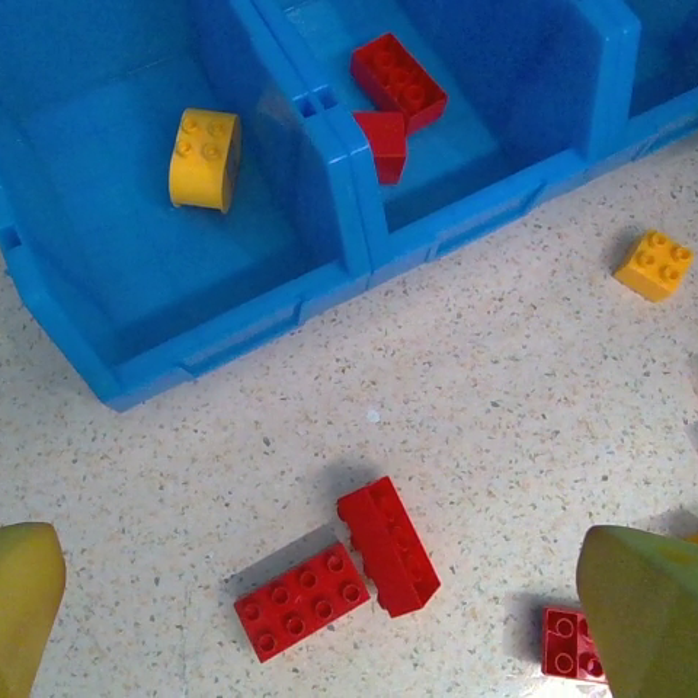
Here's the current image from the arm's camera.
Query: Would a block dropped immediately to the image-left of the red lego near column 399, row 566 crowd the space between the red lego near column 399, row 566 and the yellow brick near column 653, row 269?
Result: no
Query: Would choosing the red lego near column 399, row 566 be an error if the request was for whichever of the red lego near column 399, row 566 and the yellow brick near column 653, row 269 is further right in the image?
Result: yes
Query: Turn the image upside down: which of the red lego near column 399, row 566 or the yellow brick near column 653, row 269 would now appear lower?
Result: the yellow brick
